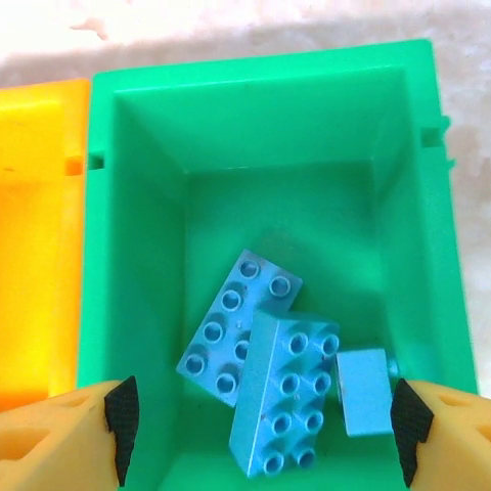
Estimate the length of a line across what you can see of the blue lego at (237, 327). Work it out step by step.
True size ≈ 6.2 cm
Edges: (204, 387), (273, 264)
Size in the image = sqrt((273 - 204)^2 + (387 - 264)^2) = 141 px
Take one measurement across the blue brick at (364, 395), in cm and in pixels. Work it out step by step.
True size ≈ 3.2 cm
Edges: (361, 349), (368, 435)
Size in the image = sqrt((368 - 361)^2 + (435 - 349)^2) = 86 px
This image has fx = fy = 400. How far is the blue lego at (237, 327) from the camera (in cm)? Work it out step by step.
Depth = focal length * true size / size in the image = 400 * 6.2 / 141 = 17.6 cm
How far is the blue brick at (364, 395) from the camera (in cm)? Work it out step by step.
Depth = focal length * true size / size in the image = 400 * 3.2 / 86 = 14.9 cm
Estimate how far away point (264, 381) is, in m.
0.157
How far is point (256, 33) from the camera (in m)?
0.228
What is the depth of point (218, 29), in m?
0.233
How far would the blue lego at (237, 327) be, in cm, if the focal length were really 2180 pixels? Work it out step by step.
Depth = focal length * true size / size in the image = 2180 * 6.2 / 141 = 95.9 cm
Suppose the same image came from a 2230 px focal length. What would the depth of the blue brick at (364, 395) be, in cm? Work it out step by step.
Depth = focal length * true size / size in the image = 2230 * 3.2 / 86 = 83.0 cm
